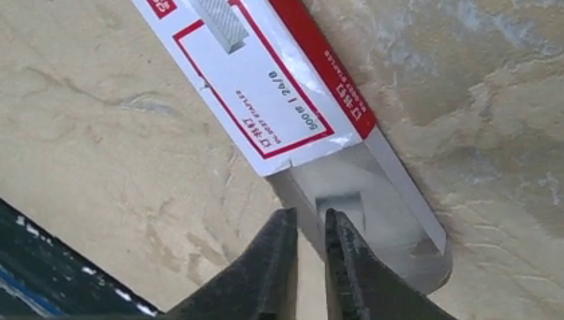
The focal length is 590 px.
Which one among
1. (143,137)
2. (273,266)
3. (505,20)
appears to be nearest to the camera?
(273,266)

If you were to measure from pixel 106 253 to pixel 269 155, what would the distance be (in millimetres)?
137

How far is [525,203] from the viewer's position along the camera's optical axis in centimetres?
15.0

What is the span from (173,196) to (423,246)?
0.098m

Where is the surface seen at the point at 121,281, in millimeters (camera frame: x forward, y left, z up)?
(281, 75, -57)

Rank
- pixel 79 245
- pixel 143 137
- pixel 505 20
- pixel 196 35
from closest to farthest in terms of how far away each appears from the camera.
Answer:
pixel 505 20 → pixel 196 35 → pixel 143 137 → pixel 79 245

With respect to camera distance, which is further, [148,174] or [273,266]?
[148,174]

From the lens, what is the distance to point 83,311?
1.026ft

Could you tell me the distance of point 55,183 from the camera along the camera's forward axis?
0.255 meters

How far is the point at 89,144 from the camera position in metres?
0.226

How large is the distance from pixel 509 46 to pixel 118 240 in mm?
189

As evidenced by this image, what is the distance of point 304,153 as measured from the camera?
6.30 inches

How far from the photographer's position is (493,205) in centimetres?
15.5

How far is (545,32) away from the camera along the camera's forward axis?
121mm

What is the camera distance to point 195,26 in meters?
0.147

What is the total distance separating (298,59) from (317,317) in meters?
0.120

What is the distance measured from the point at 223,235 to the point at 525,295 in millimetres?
108

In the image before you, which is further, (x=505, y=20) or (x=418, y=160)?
(x=418, y=160)

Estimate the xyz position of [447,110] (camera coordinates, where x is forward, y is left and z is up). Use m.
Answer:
(0.144, -0.042, 0.012)

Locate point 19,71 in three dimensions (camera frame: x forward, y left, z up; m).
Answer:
(0.219, 0.096, 0.032)

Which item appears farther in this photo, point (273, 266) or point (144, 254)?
point (144, 254)

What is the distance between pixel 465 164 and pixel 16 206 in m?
0.221

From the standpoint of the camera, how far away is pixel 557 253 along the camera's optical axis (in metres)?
0.154
